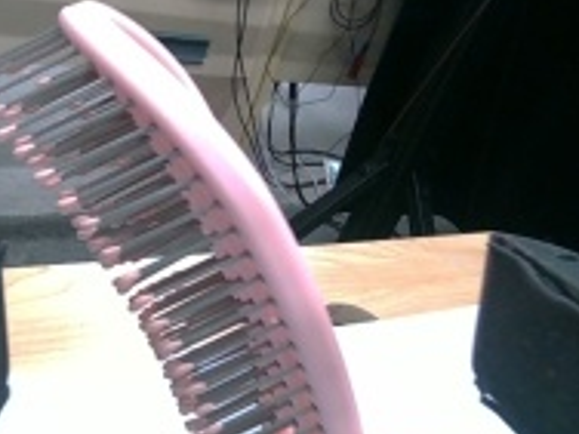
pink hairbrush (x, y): x=241, y=330
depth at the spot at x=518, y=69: 1.51 m.
